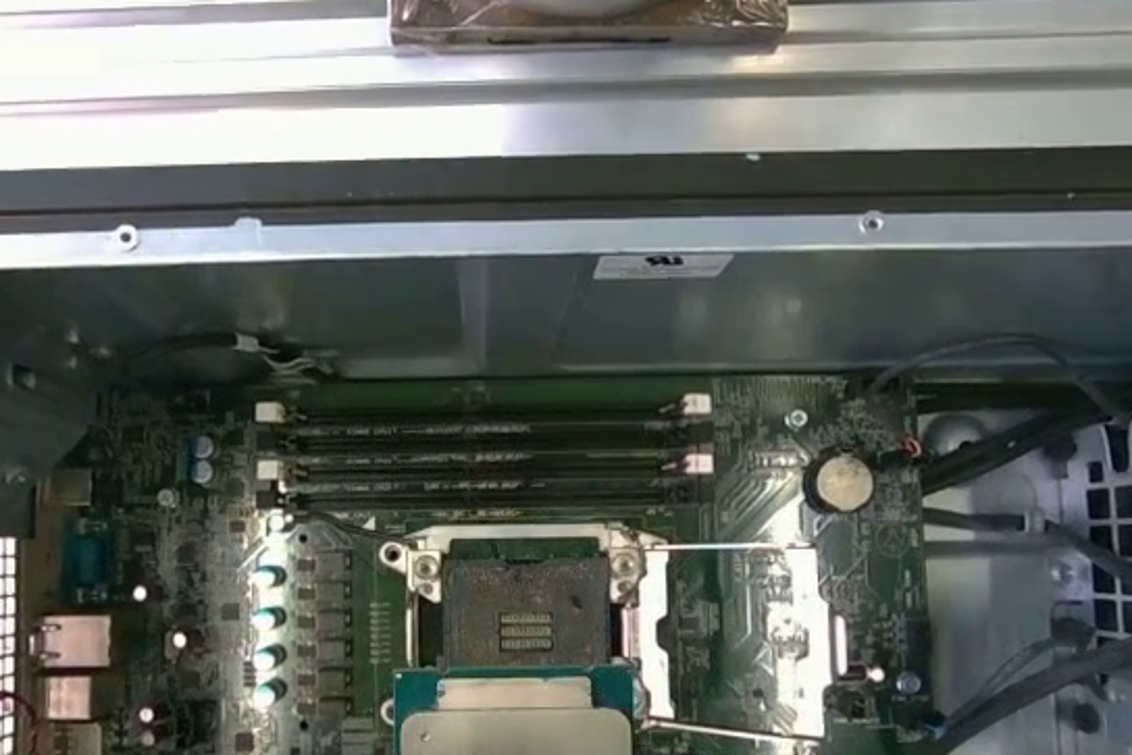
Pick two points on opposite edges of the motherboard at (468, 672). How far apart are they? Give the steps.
Actual span ≈ 30.2 cm
Edge pixels: (46, 672), (927, 672)
Apparent span = 927 - 46 = 881 px
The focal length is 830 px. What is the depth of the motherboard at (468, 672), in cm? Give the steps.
Depth = focal length · actual span / apparent span = 830 · 30.2 / 881 = 28.5 cm
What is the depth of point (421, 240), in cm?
15.3
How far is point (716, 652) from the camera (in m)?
0.29
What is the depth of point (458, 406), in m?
0.30
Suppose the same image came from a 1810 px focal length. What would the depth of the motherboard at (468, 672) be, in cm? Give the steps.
Depth = focal length · actual span / apparent span = 1810 · 30.2 / 881 = 62.0 cm
